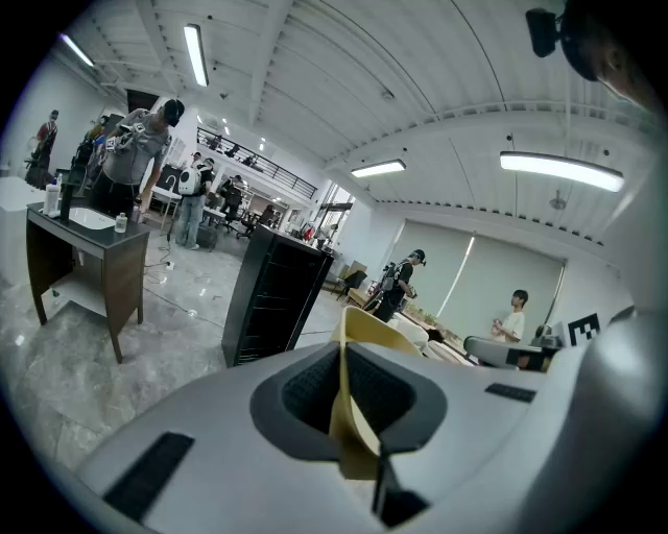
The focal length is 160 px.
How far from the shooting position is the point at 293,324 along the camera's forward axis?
1.040 meters

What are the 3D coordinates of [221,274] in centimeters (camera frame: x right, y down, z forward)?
(-181.0, 13.9, 218.6)

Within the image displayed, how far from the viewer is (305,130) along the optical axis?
2.436 meters

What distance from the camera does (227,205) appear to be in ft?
11.116

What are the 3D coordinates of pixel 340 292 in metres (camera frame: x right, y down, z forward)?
(0.134, 0.706, 4.145)

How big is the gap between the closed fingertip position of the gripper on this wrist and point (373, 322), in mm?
72

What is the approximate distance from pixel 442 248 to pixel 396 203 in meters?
1.731

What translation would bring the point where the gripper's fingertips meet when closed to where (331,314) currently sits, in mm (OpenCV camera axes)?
(-87, 827, 2675)

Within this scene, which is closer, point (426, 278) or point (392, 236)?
point (426, 278)

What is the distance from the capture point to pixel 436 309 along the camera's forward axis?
2.798m

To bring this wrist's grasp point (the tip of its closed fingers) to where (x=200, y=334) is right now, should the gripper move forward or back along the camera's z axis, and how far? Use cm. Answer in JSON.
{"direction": "forward", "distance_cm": 93.3}

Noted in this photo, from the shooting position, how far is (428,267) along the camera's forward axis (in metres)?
3.127

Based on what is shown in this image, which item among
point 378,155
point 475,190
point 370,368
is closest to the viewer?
point 370,368

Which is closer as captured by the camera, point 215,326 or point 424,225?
point 215,326

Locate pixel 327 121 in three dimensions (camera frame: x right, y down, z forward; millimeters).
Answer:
(-137, -2328, 2000)

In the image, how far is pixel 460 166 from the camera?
1.632 m

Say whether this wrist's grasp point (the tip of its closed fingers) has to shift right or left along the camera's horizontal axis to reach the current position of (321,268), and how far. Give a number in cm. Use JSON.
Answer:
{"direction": "left", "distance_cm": 9.5}

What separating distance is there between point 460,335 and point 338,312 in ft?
7.846

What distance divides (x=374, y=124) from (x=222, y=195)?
373.6 cm

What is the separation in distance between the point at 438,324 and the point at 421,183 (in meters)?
2.780

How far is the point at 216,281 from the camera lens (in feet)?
6.347

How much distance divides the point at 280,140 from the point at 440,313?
497.0 centimetres

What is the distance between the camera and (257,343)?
1.048m

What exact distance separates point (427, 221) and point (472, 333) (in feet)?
8.233

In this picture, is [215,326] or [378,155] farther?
[378,155]

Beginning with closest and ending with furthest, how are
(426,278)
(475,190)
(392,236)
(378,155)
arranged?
(475,190)
(378,155)
(426,278)
(392,236)

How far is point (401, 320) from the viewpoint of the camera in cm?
287.7
